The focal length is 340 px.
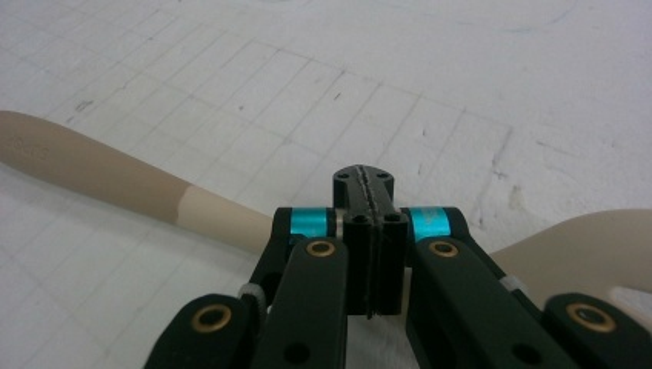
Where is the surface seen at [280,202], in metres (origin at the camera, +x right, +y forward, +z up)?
(-0.017, 0.125, -0.007)

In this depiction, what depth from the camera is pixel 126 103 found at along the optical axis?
0.164 metres

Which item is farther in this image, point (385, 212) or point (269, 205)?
point (269, 205)

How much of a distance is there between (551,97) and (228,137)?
13.9 centimetres

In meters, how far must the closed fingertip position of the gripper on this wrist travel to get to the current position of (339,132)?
0.040

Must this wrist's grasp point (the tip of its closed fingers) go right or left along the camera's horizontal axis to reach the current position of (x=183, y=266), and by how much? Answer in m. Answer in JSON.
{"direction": "left", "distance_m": 0.058}

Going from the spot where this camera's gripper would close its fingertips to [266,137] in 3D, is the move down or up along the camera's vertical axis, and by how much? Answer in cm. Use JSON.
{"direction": "up", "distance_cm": 2.6}

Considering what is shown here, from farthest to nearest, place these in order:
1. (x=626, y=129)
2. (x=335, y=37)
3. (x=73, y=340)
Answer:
(x=335, y=37)
(x=626, y=129)
(x=73, y=340)

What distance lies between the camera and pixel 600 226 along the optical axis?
0.094 meters

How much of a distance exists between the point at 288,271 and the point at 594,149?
0.128m

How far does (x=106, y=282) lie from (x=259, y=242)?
61 millimetres

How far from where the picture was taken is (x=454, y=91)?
0.147m

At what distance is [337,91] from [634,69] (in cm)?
12.9

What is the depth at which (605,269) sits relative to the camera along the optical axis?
0.091m

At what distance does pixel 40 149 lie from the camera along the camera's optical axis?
118 millimetres

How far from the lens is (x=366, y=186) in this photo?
89 mm

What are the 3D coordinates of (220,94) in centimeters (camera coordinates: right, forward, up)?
(-5.1, 16.1, 4.3)

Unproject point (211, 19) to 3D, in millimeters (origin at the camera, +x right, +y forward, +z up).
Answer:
(-68, 198, 98)

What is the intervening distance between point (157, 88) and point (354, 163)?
0.363ft

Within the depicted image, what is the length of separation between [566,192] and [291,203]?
3.84 inches

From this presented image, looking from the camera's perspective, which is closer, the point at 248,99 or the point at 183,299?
the point at 183,299

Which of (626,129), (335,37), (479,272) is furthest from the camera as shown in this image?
(335,37)

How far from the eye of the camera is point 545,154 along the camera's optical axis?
0.125 meters

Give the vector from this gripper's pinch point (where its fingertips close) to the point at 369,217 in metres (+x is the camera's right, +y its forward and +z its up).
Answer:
(0.001, -0.036, -0.001)

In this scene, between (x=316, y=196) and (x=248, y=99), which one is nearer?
(x=316, y=196)

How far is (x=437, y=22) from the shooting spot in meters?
0.175

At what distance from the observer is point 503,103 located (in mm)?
141
